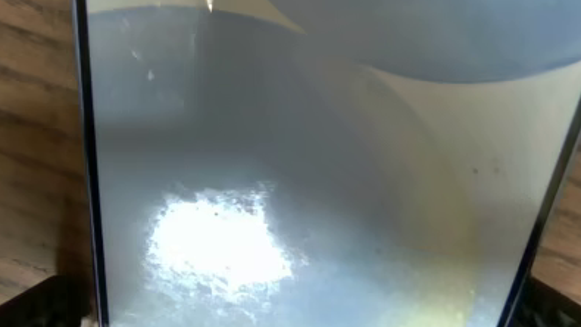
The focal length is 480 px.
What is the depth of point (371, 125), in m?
0.070
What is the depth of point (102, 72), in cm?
6.9
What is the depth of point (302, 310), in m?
0.085
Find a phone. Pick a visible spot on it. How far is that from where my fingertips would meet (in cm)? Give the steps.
Where the fingertips would meet: at (274, 304), depth ≈ 9.5 cm
Phone: at (344, 44), depth ≈ 6.6 cm
Forward = object depth - fingertip depth = 6.6 - 9.5 = -2.9 cm
Right of the fingertips ≈ 1.0 cm
Down from the fingertips ≈ -4.6 cm
Straight-line distance = sqrt(forward^2 + right^2 + down^2) = sqrt((-2.9)^2 + 1.0^2 + (-4.6)^2) = 5.5 cm
